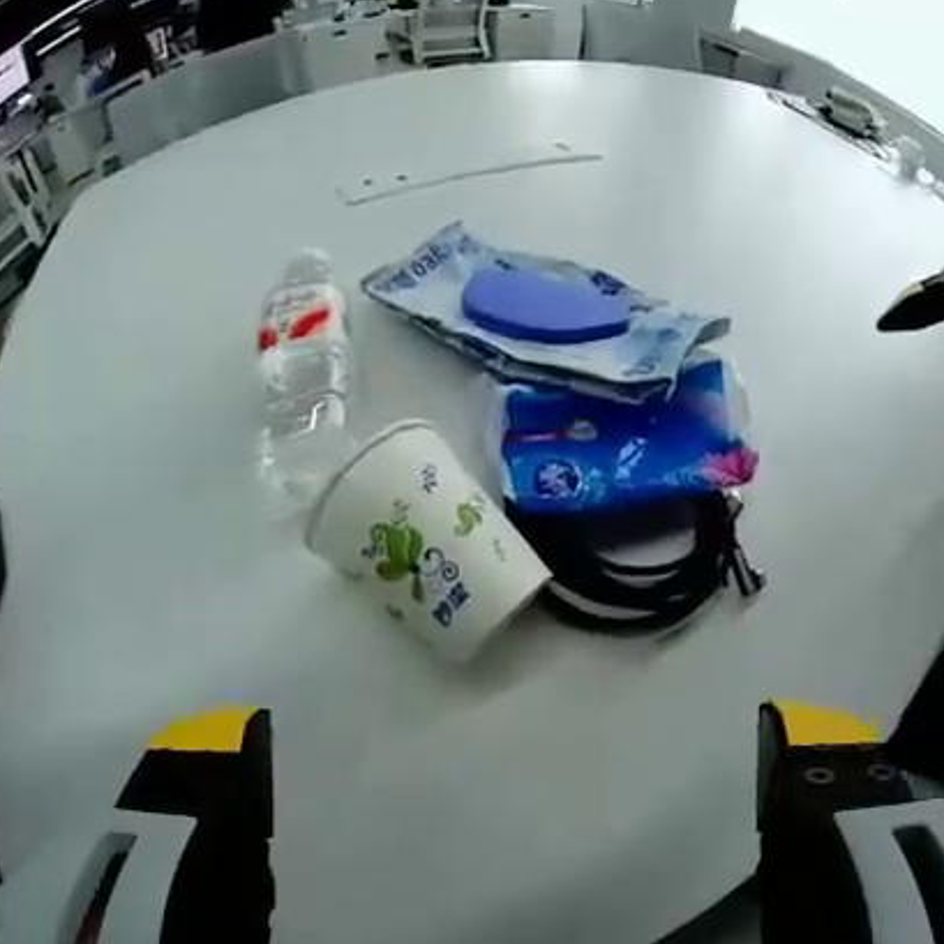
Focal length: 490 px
The paper cup near <405, 525> is roughly 0.081 meters across.
A straight line from the paper cup near <405, 525> to the crinkled blue plastic packet near <631, 365> would be 0.129 meters long.
Seen from the camera, the paper cup near <405, 525> lies at a depth of 0.171 meters.
Measured from the camera, the crinkled blue plastic packet near <631, 365> is 0.222 meters away.
